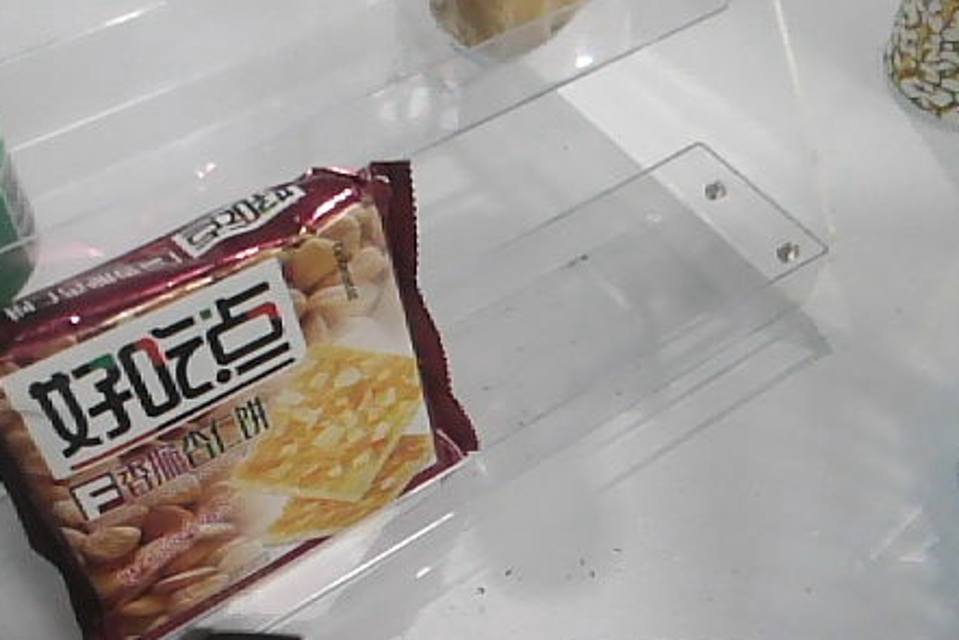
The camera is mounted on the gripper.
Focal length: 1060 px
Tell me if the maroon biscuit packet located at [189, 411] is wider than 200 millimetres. no
